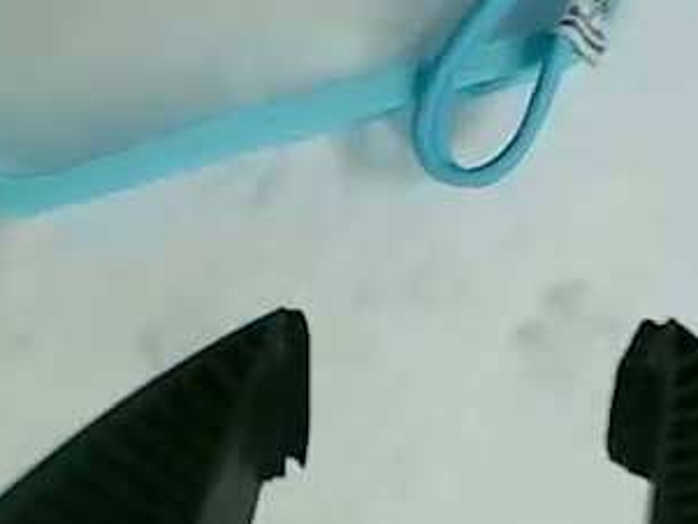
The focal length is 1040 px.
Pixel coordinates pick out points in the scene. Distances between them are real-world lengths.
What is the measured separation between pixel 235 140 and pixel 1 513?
0.194 metres

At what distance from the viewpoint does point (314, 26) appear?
297 millimetres

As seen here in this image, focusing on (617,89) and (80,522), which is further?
(617,89)

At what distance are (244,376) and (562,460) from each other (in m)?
0.236

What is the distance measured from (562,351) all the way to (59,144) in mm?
169

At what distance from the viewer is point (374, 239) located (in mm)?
307

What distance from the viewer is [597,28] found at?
32.7cm

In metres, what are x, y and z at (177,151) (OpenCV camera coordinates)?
(-0.046, -0.030, 0.280)

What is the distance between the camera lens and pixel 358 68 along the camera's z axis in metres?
0.303

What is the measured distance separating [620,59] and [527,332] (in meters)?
0.096

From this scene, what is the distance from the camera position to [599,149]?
340 mm

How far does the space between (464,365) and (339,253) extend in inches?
2.14

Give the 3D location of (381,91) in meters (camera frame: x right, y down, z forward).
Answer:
(0.009, -0.050, 0.302)

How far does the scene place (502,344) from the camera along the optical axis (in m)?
0.327

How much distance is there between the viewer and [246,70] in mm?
289

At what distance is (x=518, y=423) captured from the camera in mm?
331

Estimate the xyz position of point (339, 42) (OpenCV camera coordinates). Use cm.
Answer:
(-0.3, -6.4, 30.1)

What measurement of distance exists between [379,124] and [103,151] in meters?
0.081

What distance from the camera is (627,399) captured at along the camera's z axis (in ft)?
0.418
